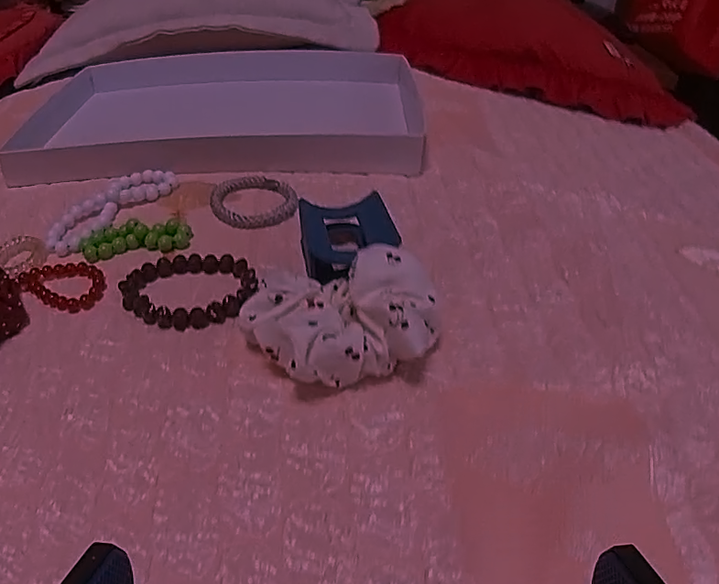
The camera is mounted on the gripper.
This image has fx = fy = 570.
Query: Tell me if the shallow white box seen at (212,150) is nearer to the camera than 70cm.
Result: yes
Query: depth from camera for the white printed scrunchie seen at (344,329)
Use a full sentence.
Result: Seen from the camera, the white printed scrunchie seen at (344,329) lies at a depth of 24.4cm.
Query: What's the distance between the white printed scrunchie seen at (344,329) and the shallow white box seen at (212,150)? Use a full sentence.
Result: The vector from the white printed scrunchie seen at (344,329) to the shallow white box seen at (212,150) has a length of 21.6cm.
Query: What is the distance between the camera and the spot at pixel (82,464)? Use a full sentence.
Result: The z-distance from the camera to the spot at pixel (82,464) is 21.4cm.
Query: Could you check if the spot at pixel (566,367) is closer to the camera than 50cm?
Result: yes
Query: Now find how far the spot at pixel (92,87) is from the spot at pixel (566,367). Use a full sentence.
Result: A straight line from the spot at pixel (566,367) to the spot at pixel (92,87) would be 54.9cm long.
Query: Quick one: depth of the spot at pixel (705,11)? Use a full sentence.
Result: From the lens, the spot at pixel (705,11) is about 94.2cm away.
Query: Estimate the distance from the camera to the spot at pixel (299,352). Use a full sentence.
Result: The z-distance from the camera to the spot at pixel (299,352) is 23.0cm.
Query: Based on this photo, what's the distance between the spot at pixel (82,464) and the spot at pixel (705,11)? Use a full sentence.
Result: distance from the spot at pixel (82,464) to the spot at pixel (705,11) is roughly 132.3cm
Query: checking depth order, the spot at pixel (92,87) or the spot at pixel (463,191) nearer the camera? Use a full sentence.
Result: Of the spot at pixel (92,87) and the spot at pixel (463,191), the lower depth value goes to the spot at pixel (463,191).
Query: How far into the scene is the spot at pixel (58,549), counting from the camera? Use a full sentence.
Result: From where the picture was taken, the spot at pixel (58,549) is about 18.3cm away.
